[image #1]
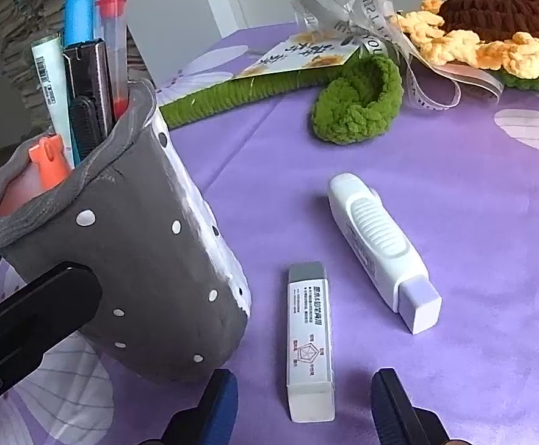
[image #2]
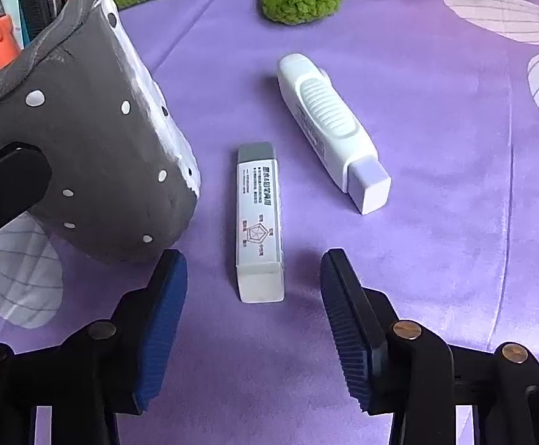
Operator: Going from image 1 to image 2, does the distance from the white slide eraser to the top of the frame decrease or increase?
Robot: decrease
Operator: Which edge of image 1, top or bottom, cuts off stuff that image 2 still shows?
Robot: bottom
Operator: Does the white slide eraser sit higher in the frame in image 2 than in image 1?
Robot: yes
